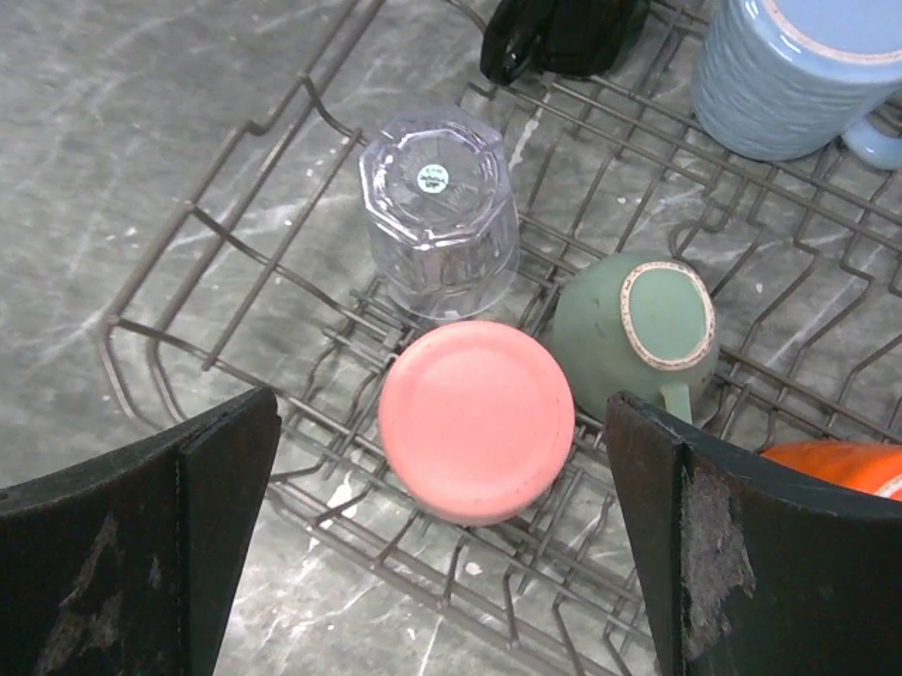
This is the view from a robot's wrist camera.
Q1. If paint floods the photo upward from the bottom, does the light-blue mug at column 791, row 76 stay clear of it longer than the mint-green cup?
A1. yes

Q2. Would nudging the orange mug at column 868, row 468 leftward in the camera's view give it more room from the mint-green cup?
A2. no

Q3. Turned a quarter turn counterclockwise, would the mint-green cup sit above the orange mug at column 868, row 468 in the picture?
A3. no

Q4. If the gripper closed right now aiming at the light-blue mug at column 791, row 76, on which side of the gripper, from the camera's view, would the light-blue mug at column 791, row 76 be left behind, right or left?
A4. right

